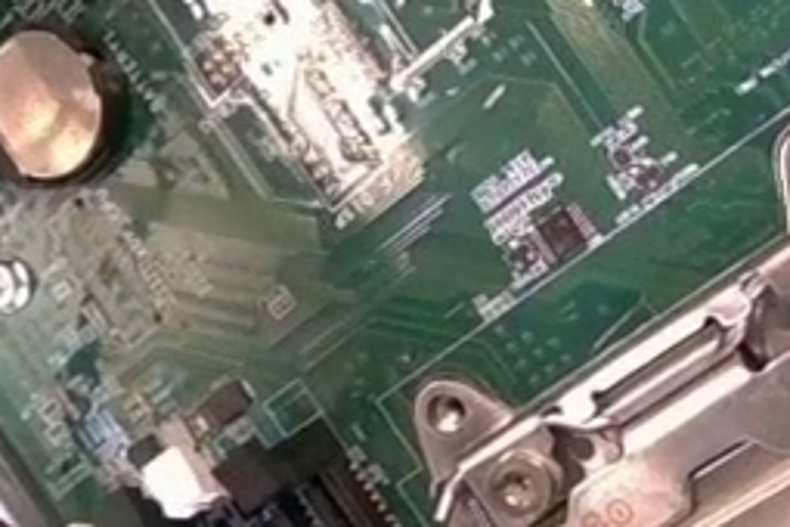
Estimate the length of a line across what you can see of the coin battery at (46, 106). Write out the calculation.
Actual size ≈ 2.0 cm
Edges: (13, 39), (78, 169)
Apparent size = sqrt((78 - 13)^2 + (169 - 39)^2) = 145 px
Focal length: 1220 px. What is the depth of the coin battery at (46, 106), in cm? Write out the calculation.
Distance = focal length * actual size / apparent size = 1220 * 2.0 / 145 = 16.8 cm
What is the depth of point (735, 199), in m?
0.144
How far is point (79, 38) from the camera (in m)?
0.163
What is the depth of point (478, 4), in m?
0.149
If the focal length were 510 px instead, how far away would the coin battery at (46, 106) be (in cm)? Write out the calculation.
Distance = focal length * actual size / apparent size = 510 * 2.0 / 145 = 7.0 cm
